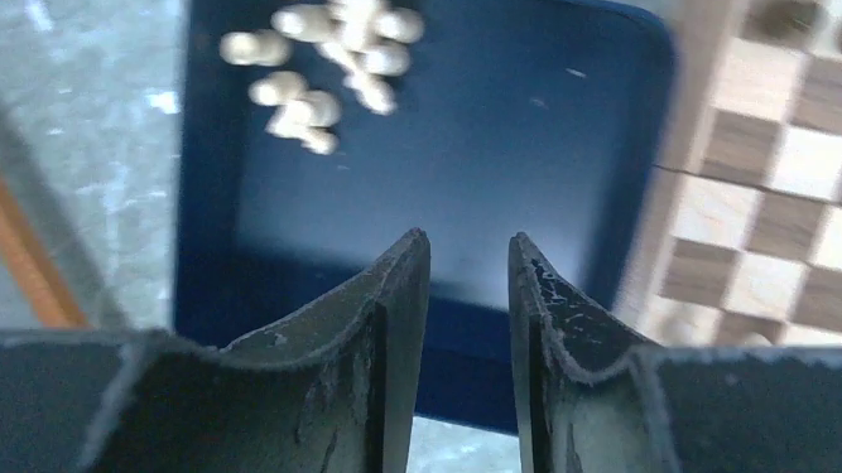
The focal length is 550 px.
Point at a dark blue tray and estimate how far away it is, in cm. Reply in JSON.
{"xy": [513, 150], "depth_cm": 26.1}
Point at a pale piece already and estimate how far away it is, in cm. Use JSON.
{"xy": [249, 49], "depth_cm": 22.8}
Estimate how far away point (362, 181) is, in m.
0.271
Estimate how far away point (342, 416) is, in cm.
6.5
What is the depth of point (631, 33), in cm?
24.2
